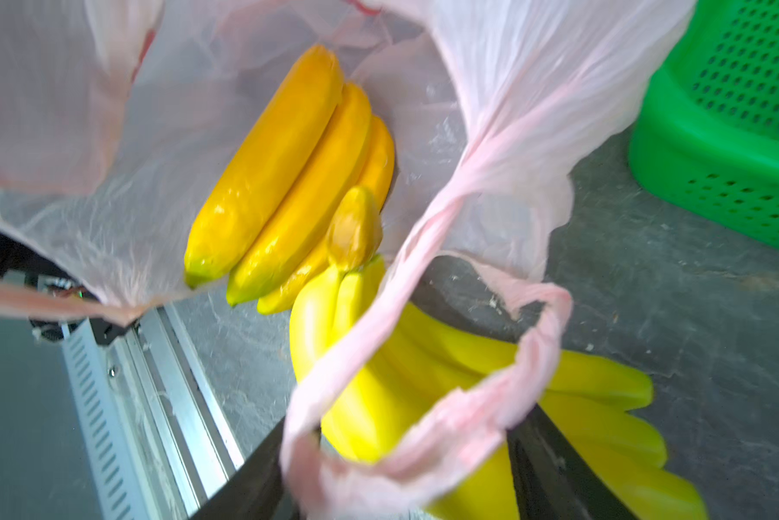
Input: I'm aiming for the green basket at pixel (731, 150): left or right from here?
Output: Confirmed: right.
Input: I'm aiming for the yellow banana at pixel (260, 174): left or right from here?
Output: Confirmed: left.
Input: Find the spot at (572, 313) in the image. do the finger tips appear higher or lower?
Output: The finger tips are lower in the image.
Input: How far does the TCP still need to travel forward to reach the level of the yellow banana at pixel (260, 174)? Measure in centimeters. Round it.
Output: Estimated 12 cm.
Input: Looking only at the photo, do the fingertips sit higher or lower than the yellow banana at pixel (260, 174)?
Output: In the photo, the fingertips appear lower than the yellow banana at pixel (260, 174).
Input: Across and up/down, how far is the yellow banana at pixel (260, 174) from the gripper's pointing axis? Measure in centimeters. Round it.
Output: Move 9 cm left and 5 cm up.
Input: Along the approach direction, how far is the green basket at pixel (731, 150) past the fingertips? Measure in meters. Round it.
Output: Around 0.06 m to go.
